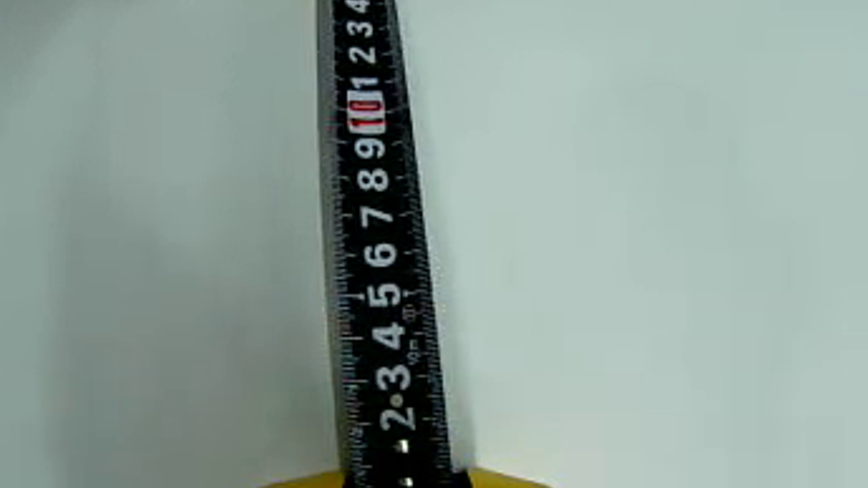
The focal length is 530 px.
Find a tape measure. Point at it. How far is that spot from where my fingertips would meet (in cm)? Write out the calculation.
Where the fingertips would meet: pixel (424, 451), depth ≈ 12.5 cm
Tape measure: pixel (383, 310), depth ≈ 11.6 cm
Ahead = object depth - fingertip depth = 11.6 - 12.5 = -0.9 cm
Right of the fingertips ≈ -1.0 cm
Down from the fingertips ≈ -3.9 cm
Distance = sqrt(ahead^2 + right^2 + down^2) = sqrt((-0.9)^2 + (-1.0)^2 + (-3.9)^2) = 4.1 cm
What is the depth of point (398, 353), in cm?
11.3
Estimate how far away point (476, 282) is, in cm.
13.8
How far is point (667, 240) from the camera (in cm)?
13.9
